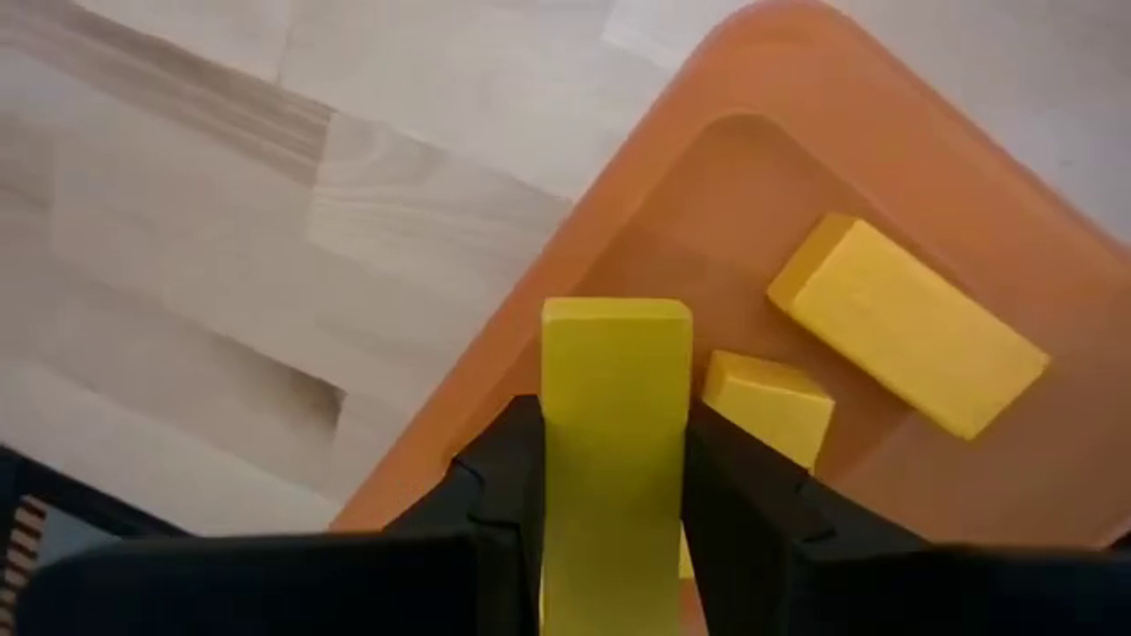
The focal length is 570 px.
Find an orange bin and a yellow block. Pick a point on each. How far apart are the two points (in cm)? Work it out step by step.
Orange bin: at (796, 131), depth ~ 17.2 cm
Yellow block: at (854, 288), depth ~ 14.4 cm
Offset across the image ~ 4.9 cm
Depth offset = 17.2 - 14.4 = 2.8 cm
Straight-line distance = sqrt(offset across the image**2 + depth offset**2) = sqrt(4.9**2 + 2.8**2) = 5.6 cm
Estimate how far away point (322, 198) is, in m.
0.20
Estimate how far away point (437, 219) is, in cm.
19.6
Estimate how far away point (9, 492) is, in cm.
24.9
